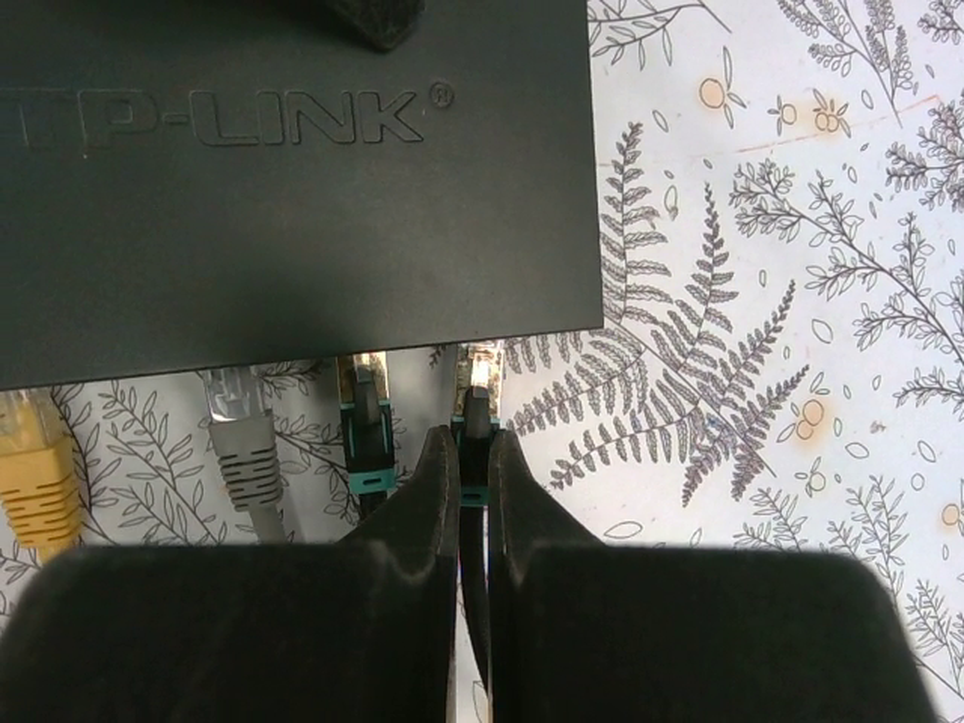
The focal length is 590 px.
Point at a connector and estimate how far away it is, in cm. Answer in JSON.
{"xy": [243, 425], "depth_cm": 13.4}
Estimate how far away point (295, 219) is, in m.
0.117
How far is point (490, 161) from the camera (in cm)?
12.6
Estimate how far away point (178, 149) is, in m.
0.110
